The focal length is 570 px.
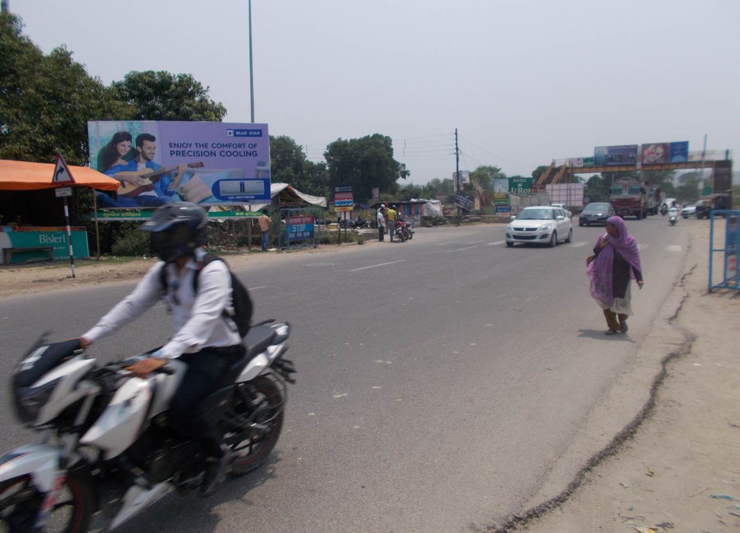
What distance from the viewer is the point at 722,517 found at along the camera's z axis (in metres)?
3.28

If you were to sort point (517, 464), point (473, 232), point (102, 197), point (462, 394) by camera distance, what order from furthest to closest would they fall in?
point (473, 232) → point (102, 197) → point (462, 394) → point (517, 464)

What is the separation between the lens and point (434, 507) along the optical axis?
3.32 m

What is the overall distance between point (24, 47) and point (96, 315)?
1702cm

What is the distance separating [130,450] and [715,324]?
324 inches

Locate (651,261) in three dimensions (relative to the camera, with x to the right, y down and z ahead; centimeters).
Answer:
(842, -16, 1695)

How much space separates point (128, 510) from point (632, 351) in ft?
19.6

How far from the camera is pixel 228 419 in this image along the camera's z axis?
3338 millimetres

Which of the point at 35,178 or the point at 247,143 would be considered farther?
the point at 247,143

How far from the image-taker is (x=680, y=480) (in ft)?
12.2

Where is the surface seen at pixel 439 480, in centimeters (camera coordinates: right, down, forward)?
(45, 138, 365)

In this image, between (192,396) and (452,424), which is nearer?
(192,396)

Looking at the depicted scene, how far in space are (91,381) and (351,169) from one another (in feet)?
237

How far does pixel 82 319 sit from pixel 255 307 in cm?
263

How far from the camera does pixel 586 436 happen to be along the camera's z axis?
14.2 feet

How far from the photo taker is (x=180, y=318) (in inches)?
129

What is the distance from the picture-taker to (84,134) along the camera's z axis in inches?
832

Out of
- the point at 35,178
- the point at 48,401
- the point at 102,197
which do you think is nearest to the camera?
the point at 48,401

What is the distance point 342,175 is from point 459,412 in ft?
234

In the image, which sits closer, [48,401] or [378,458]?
[48,401]

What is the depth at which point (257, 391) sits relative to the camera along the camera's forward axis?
3.65 metres

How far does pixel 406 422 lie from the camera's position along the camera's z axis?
458 cm

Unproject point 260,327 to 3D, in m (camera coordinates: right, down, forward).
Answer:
(-0.76, 0.43, 3.94)
